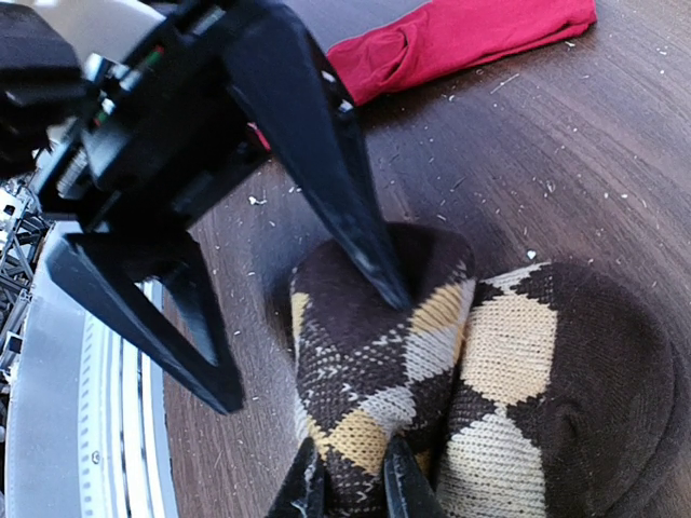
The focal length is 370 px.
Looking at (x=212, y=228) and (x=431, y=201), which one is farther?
(x=212, y=228)

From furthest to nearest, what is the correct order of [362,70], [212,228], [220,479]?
[212,228] > [362,70] > [220,479]

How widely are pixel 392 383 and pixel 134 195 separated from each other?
0.344ft

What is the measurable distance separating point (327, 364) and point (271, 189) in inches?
5.51

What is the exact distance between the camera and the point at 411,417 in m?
0.082

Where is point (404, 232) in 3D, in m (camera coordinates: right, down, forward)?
(0.016, -0.007, 0.112)

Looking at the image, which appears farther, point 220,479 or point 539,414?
point 220,479

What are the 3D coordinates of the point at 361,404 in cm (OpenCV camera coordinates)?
(0.2, 3.4, 7.9)

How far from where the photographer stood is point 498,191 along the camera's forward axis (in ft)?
0.426

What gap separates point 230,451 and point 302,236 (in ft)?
0.349

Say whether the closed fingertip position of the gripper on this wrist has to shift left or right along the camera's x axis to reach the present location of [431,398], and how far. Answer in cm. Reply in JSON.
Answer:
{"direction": "right", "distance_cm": 1.8}

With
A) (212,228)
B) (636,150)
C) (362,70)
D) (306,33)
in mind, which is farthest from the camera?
(212,228)

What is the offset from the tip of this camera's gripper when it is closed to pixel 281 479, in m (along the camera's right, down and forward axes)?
(-0.029, 0.033, 0.032)

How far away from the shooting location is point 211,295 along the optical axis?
0.451ft

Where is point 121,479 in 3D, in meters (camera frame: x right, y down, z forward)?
(-0.147, 0.143, 0.173)

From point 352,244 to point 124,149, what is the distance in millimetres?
66

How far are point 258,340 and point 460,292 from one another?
0.101 m

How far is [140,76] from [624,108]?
0.559 feet

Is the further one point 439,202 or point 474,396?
point 439,202

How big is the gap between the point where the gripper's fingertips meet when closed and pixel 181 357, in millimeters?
60

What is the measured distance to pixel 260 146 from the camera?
0.426 feet

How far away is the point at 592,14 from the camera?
128mm

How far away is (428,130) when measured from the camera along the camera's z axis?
16.2 centimetres

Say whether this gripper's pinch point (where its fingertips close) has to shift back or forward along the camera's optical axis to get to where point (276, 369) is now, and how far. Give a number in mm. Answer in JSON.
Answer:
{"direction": "forward", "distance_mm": 57}

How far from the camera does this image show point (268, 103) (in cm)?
7.6

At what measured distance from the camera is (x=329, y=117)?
0.077m

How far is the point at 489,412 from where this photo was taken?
0.081 meters
